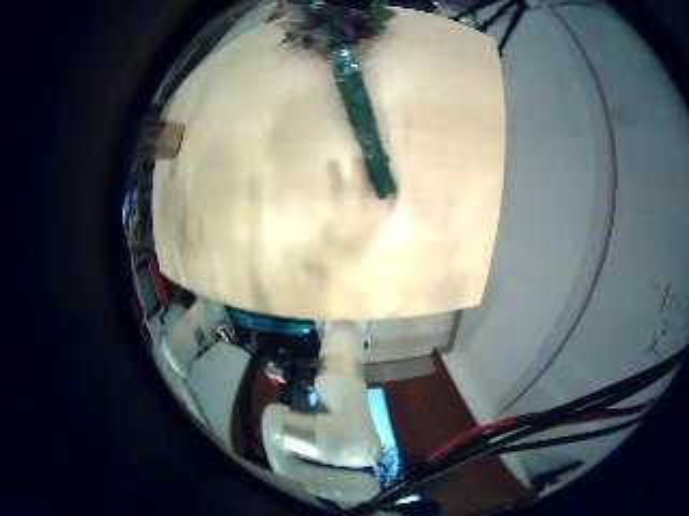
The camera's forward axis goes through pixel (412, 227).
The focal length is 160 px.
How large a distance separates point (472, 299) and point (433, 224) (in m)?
0.234

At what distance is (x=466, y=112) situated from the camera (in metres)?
0.281

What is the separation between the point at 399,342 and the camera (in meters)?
1.197

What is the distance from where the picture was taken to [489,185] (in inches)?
12.92

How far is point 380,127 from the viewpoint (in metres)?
0.248

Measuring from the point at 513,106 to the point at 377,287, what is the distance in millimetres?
1063

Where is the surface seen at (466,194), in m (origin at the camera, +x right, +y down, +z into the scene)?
(0.106, -0.066, 0.315)

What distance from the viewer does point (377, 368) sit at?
116.0cm

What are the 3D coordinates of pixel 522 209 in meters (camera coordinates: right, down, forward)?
(0.532, -0.087, 0.701)

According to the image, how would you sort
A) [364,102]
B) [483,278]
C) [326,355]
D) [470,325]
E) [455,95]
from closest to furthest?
[364,102] → [326,355] → [455,95] → [483,278] → [470,325]

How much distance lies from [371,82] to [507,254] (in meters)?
0.918

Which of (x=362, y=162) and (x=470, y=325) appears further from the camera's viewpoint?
(x=470, y=325)

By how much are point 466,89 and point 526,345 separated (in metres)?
1.079

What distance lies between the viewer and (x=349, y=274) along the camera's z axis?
284 mm

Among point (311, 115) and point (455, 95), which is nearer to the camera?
point (311, 115)

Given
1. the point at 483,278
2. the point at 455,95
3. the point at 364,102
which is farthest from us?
the point at 483,278

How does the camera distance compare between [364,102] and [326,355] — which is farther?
[326,355]

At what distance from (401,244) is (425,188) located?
0.369 ft

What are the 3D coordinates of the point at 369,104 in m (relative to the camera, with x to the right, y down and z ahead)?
(-0.066, -0.181, 0.196)

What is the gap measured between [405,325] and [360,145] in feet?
4.337

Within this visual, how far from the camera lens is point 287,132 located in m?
0.206

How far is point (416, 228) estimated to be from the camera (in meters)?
0.301

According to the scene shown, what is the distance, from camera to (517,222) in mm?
732
